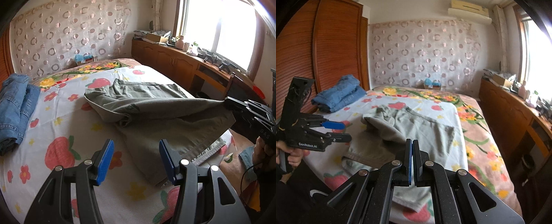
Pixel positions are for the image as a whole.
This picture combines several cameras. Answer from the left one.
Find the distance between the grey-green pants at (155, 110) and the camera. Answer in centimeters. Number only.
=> 15.8
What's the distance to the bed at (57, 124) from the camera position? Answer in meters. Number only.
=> 0.193
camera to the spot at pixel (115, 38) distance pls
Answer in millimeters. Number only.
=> 1604
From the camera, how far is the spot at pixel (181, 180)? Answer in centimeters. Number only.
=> 6.2
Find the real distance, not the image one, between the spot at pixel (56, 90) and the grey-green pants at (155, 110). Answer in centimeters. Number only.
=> 34.8
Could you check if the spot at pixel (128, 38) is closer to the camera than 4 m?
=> Yes.
